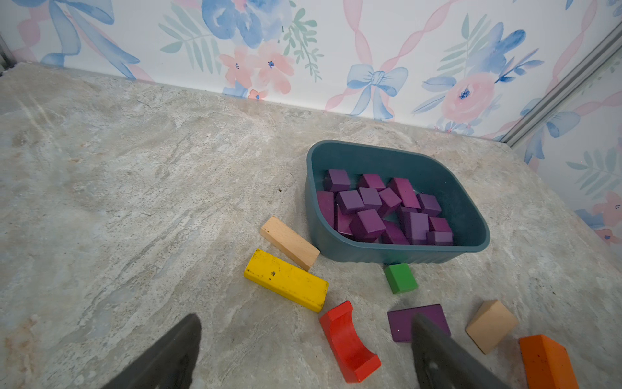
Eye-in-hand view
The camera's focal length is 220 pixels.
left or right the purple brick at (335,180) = Right
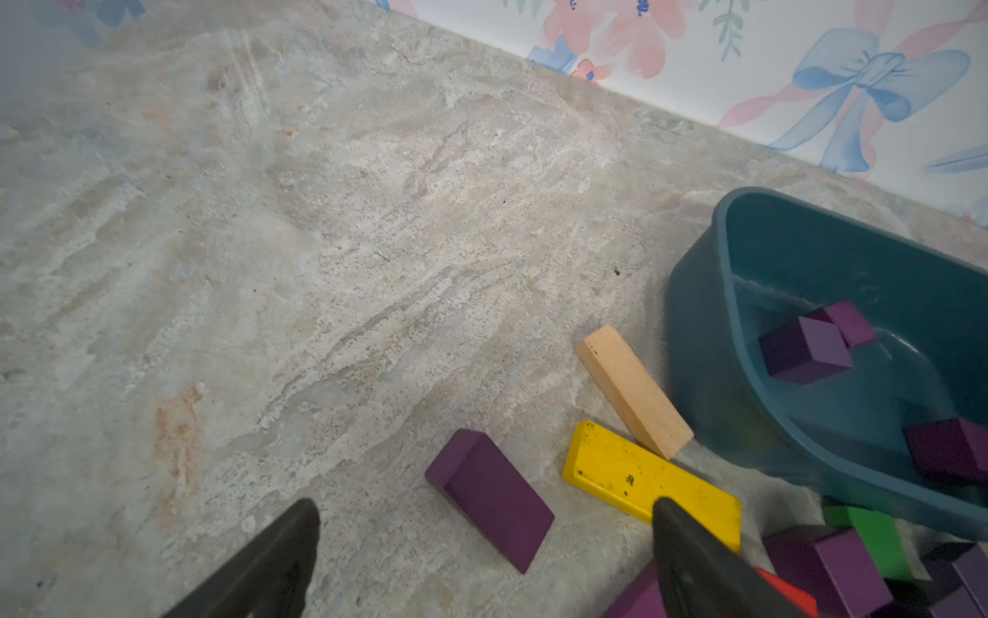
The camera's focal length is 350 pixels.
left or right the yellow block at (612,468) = Right
